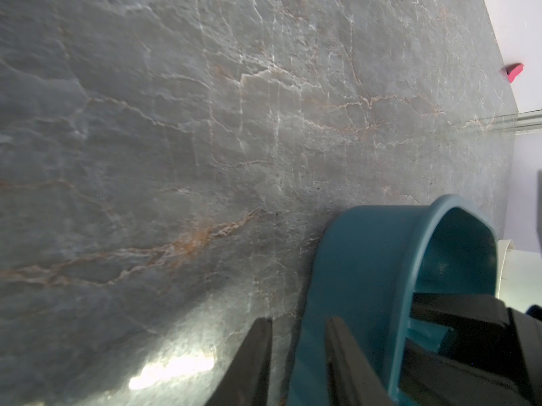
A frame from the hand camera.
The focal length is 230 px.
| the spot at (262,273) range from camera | 122 mm |
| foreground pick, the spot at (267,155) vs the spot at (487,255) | the spot at (267,155) |
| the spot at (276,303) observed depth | 129 mm |
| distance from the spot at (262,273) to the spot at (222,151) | 62 mm |
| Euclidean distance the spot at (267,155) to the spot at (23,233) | 89 mm |
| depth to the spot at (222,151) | 106 mm |
